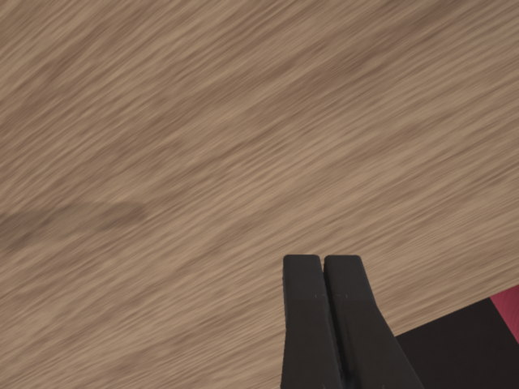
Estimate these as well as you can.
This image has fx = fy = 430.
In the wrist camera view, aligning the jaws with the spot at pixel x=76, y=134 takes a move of three inches left and one inch up.
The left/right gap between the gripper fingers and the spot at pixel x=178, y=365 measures two inches left.
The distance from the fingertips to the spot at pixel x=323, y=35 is three inches.
